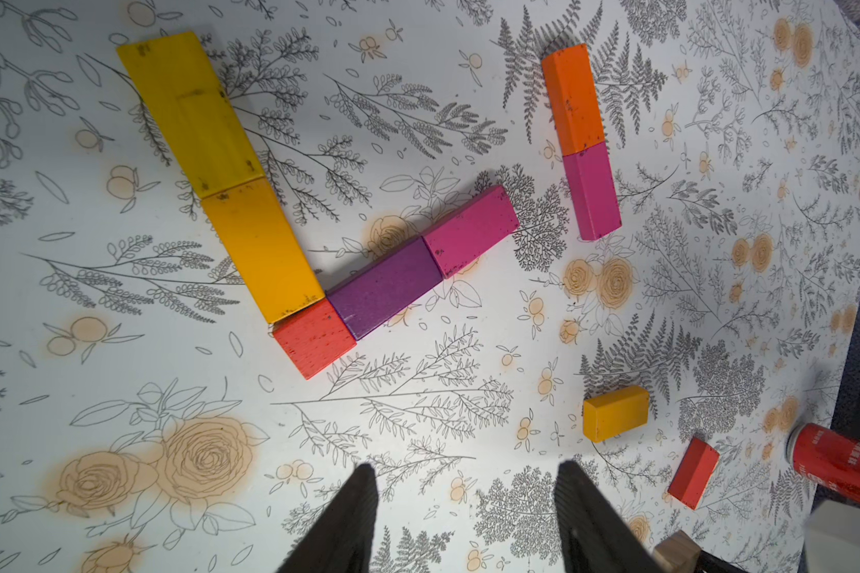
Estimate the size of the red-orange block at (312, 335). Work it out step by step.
True size ≈ 3.0 cm
Edges: (297, 313), (332, 363)
Size in pixels = √((332 - 297)² + (363 - 313)²) = 61 px
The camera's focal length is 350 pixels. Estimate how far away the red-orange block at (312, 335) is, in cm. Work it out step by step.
Distance from the camera = focal length × true size / size in pixels = 350 × 3.0 / 61 = 17.2 cm
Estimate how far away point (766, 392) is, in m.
0.416
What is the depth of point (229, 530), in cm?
18.6
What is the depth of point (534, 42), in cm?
22.9
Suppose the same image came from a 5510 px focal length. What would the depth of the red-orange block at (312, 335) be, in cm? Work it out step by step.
Distance from the camera = focal length × true size / size in pixels = 5510 × 3.0 / 61 = 271.0 cm
